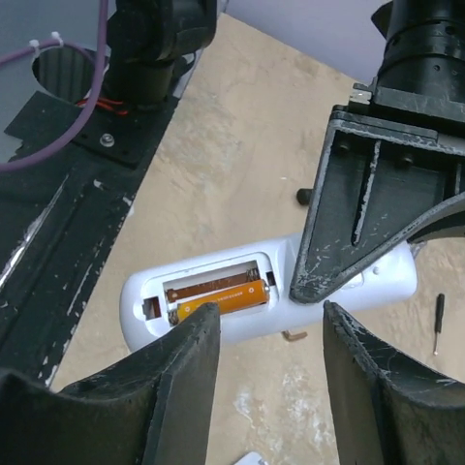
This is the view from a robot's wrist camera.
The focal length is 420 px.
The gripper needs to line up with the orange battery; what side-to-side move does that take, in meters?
0.013 to the left
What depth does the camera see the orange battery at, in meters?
0.189
